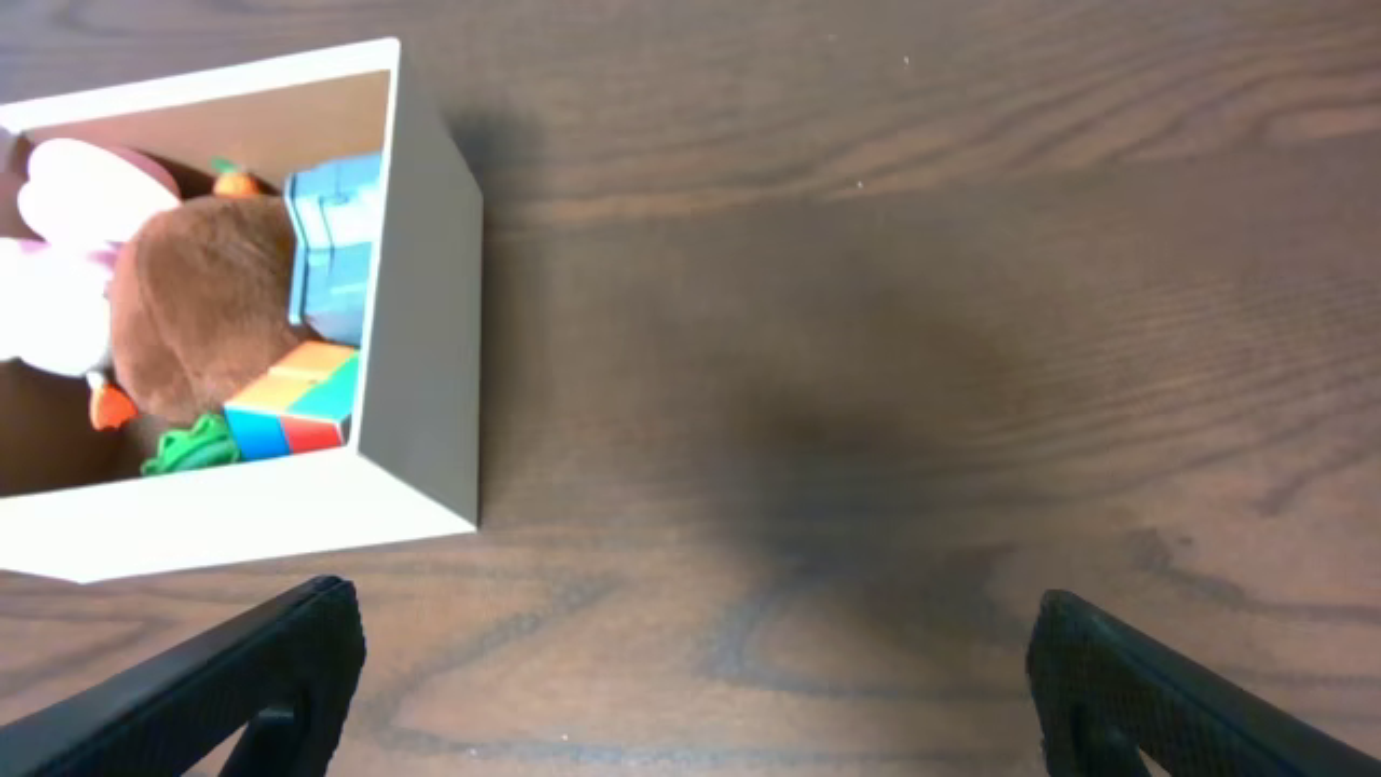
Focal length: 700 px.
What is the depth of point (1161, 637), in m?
0.26
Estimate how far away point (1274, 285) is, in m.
0.31
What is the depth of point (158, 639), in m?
0.30
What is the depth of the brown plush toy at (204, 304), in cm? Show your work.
Physical size ≈ 8.4 cm
Opposite edges: (188, 202), (221, 406)
Size in the image = √((221 − 188)² + (406 − 202)²) = 207 px
Distance from the camera = focal length × physical size ÷ size in the image = 700 × 8.4 ÷ 207 = 28.4 cm
